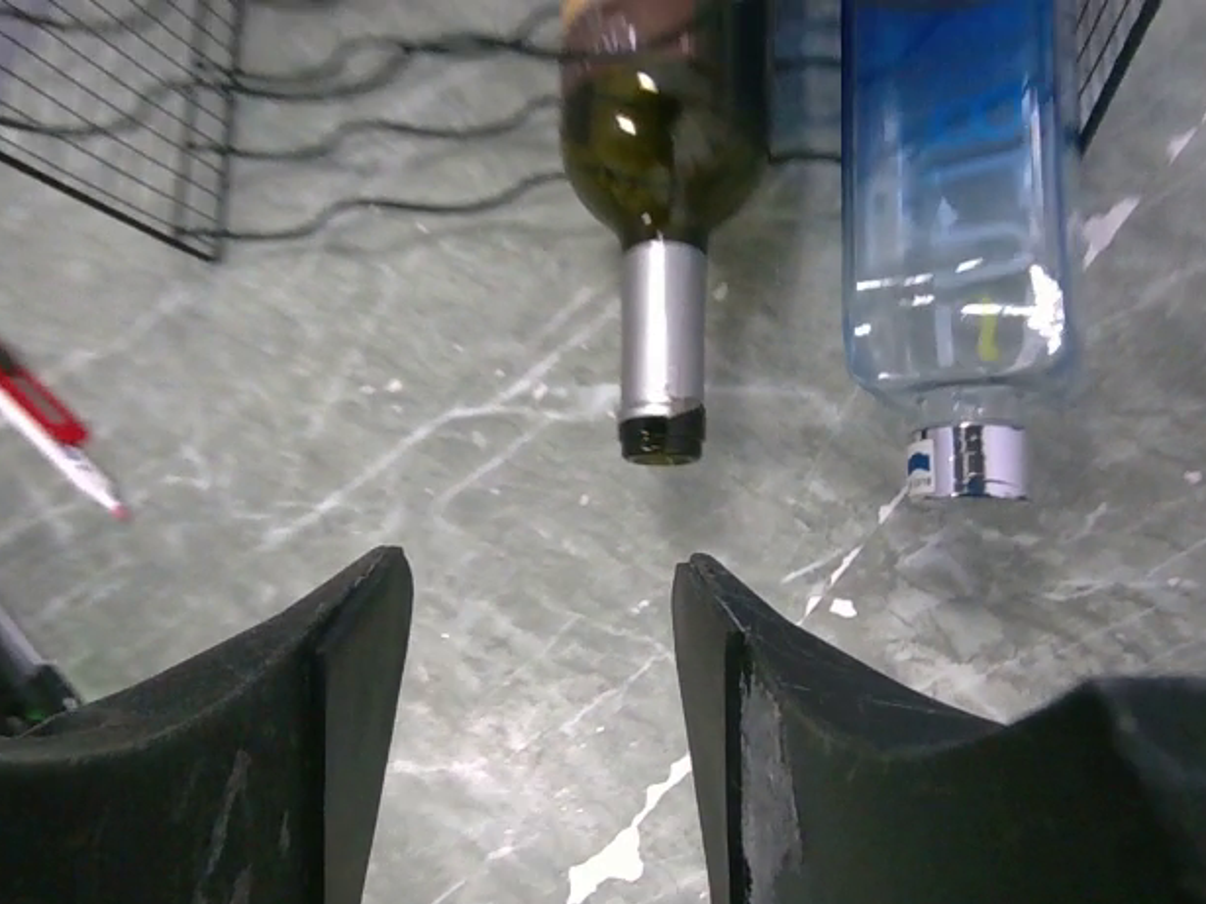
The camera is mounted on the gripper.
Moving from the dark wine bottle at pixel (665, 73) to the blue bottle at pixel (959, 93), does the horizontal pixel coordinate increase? Yes
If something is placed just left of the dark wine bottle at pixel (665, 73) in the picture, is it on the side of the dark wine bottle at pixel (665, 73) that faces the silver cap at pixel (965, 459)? No
